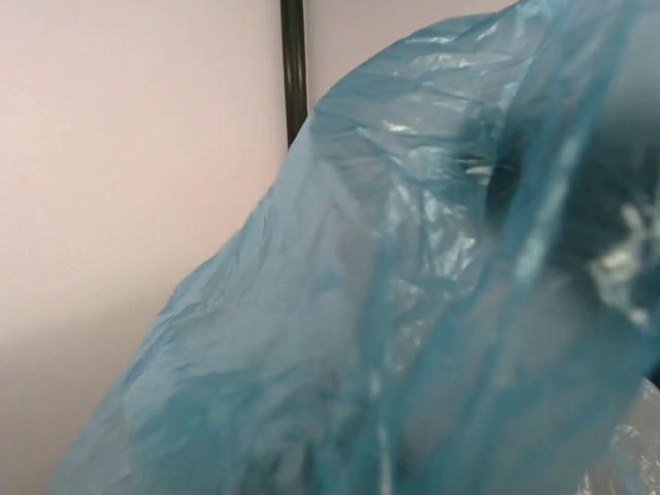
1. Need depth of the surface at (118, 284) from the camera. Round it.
about 0.57 meters
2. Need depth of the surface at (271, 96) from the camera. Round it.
about 0.71 meters
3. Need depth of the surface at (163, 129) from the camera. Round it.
about 0.58 meters
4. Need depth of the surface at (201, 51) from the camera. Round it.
about 0.60 meters
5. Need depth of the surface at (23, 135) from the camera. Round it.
about 0.46 meters
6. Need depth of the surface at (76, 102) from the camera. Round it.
about 0.49 meters
